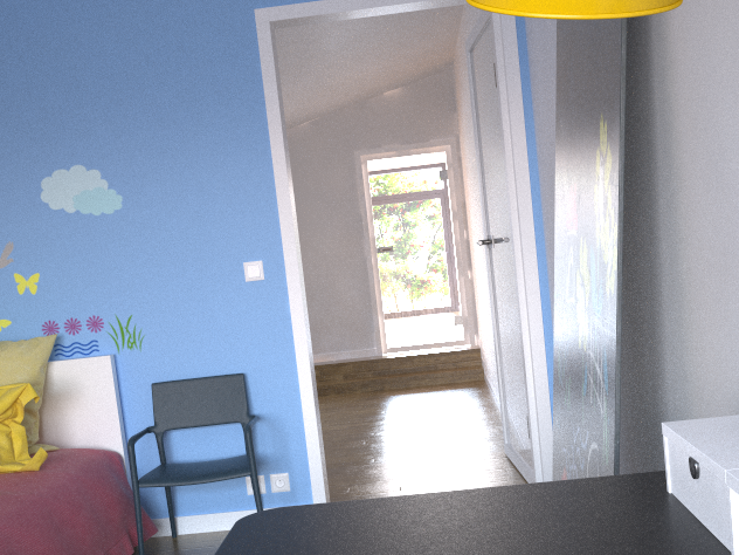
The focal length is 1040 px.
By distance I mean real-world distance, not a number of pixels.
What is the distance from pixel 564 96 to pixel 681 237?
87 centimetres

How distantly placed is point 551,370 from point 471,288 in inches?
257

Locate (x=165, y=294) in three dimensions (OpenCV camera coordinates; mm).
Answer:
(-858, 72, 4354)

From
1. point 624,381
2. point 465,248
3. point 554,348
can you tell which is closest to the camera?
point 624,381

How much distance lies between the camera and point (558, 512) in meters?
1.36

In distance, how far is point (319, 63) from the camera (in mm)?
8127

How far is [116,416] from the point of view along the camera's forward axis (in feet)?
14.1

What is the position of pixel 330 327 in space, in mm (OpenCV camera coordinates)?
(-412, 524, 10878)

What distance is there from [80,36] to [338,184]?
21.5 feet

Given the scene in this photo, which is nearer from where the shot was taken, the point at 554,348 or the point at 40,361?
the point at 554,348

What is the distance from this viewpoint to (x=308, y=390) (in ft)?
14.2

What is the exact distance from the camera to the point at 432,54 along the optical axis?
9.51m

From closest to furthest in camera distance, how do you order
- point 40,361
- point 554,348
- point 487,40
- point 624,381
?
point 624,381 → point 554,348 → point 40,361 → point 487,40

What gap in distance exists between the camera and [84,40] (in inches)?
171

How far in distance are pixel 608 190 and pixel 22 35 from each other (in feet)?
9.93

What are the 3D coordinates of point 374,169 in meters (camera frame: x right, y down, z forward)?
(0.05, -1.11, 10.84)

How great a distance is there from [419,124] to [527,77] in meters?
6.55

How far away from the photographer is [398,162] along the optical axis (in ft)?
35.5

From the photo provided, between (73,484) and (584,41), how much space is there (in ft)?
7.85

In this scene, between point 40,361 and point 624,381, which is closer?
point 624,381

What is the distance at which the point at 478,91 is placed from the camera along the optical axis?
5004mm

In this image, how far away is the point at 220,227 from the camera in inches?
170

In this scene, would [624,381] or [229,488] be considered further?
[229,488]
